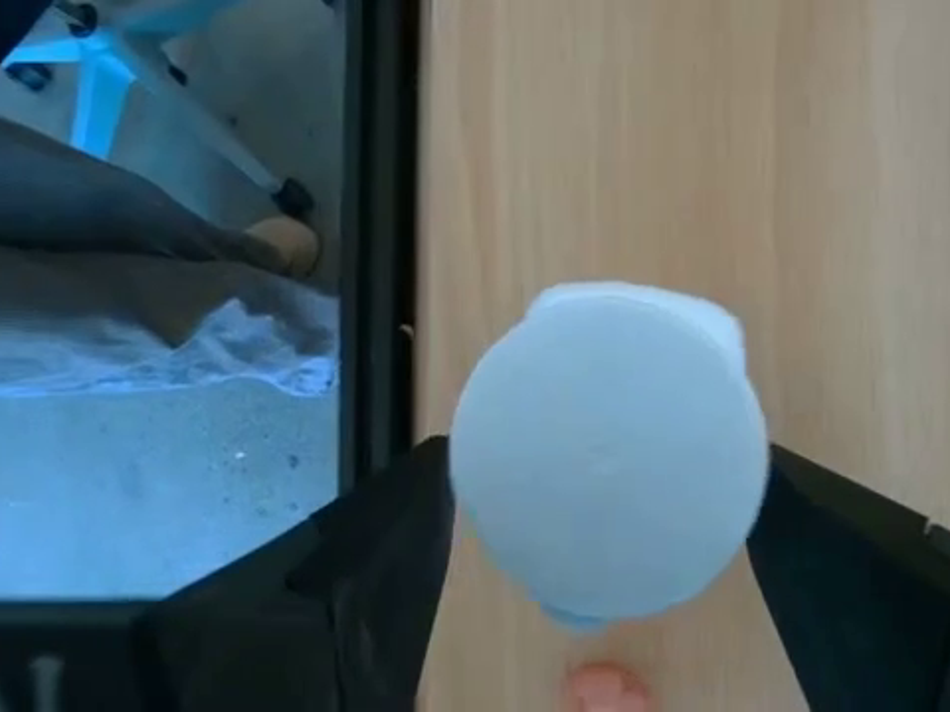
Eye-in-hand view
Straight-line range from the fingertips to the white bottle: 38 millimeters.
